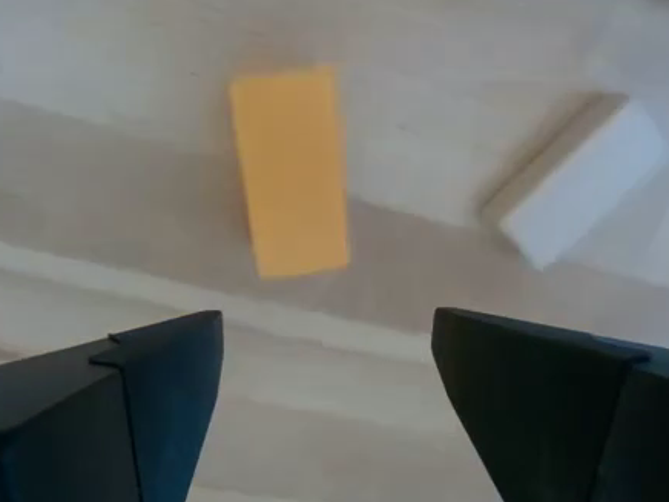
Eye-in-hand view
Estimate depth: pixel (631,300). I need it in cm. ~24.1 centimetres
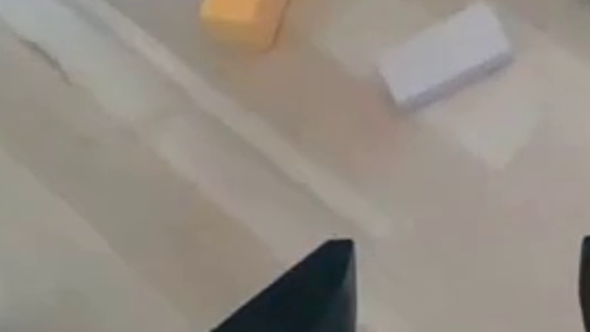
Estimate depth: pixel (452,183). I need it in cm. ~32.3 centimetres
